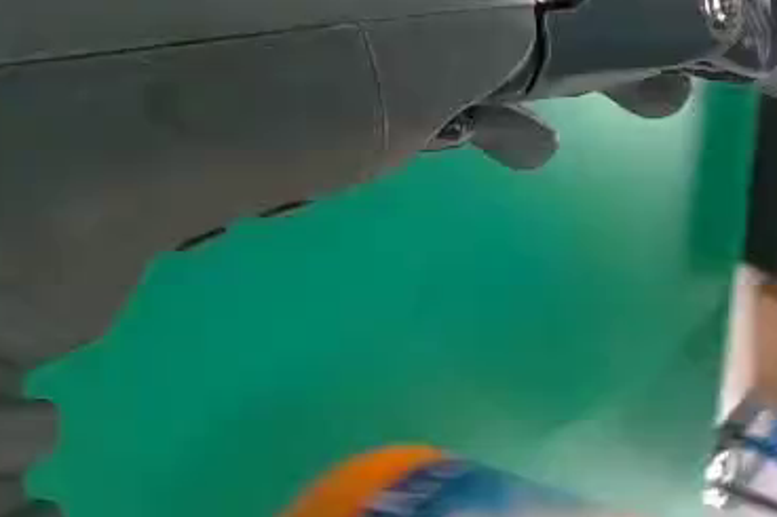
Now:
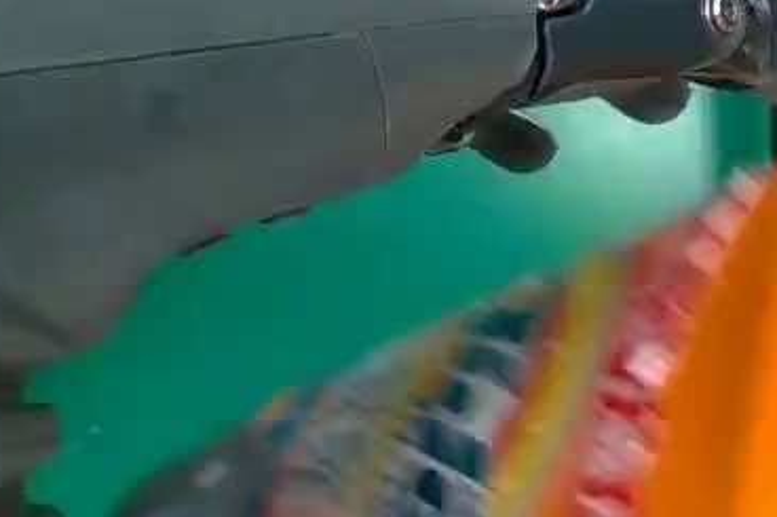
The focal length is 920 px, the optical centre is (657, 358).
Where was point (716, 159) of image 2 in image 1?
[697, 154]
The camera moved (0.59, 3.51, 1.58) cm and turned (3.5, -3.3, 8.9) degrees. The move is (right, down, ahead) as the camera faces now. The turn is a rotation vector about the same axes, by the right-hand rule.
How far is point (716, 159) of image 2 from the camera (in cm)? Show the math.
Same point in image 1: (697, 154)
Lens distortion: small
Without the rotation = (697, 154) rotated by (-3.5, 3.3, -8.9) degrees = (722, 204)
Shift in y = 204 - 159 = 45 px
Pixels from centre = 204 - 358 = -154 px
Depth = (focal length × move down - pixels from centre × move ahead) / shift = (920 × 3.51 - (-154) × 1.58) / 45 = (3229.2 - (-243.32)) / 45 = 3472.52 / 45 = 77.2 cm
